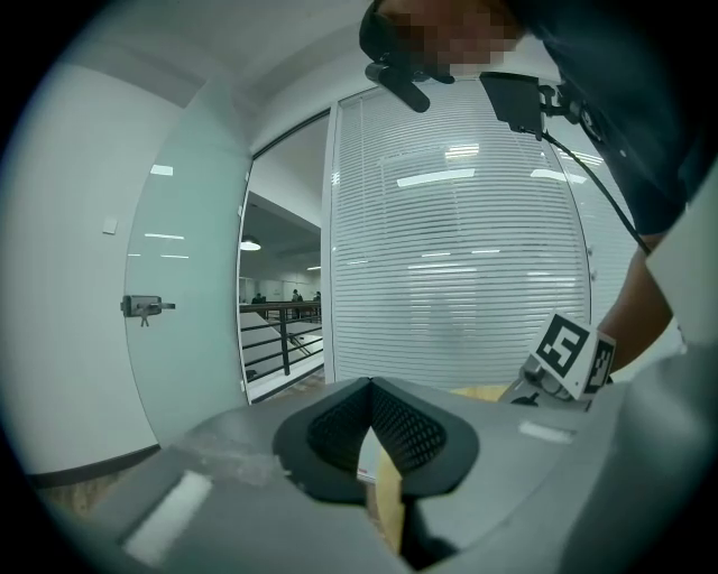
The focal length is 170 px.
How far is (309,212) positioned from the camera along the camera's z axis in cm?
223.1

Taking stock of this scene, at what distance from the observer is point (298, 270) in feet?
11.673

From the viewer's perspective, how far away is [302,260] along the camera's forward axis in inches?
139.75

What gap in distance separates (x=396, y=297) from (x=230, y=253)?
1.235 meters

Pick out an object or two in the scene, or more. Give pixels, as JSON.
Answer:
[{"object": "frosted glass door", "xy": [185, 302]}]

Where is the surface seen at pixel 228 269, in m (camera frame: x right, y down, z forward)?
(-0.981, -0.144, 1.056)

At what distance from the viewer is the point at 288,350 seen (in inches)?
76.67

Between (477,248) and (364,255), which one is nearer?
(477,248)

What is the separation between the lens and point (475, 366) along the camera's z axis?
0.524 m

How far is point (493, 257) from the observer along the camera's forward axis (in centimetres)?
51.2

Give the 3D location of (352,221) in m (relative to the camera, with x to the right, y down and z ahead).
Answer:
(-0.038, -0.301, 0.718)

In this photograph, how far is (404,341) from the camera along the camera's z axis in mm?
626

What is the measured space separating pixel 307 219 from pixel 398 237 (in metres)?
1.976

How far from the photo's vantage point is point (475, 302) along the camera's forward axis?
53.6 centimetres

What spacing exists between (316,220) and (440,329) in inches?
93.60

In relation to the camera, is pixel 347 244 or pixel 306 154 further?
pixel 306 154

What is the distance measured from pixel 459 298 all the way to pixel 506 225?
33.1 centimetres
